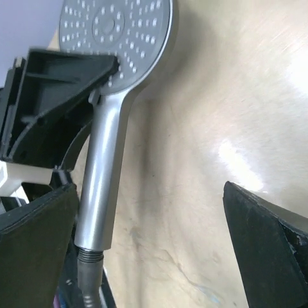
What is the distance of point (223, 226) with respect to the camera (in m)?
0.196

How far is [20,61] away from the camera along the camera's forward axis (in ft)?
0.722

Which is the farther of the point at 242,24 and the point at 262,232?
the point at 242,24

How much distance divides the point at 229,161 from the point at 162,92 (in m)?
0.103

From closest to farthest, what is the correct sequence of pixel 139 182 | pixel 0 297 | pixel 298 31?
pixel 0 297, pixel 298 31, pixel 139 182

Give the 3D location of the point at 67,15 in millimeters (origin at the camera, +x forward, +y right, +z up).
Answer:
(224, -77, 123)

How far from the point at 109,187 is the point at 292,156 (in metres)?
0.136

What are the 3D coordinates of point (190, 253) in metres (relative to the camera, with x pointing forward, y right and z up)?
(0.214, 0.031, -0.085)

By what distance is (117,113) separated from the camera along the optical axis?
0.680 ft

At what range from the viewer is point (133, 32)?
0.639 ft

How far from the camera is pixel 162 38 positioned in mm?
184

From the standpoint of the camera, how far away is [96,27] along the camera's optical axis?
8.28 inches

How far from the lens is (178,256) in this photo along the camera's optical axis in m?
0.222

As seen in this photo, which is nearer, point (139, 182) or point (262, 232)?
point (262, 232)

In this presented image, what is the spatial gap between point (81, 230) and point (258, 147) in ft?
0.499

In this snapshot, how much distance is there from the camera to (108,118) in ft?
0.683

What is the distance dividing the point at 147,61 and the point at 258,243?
5.77 inches
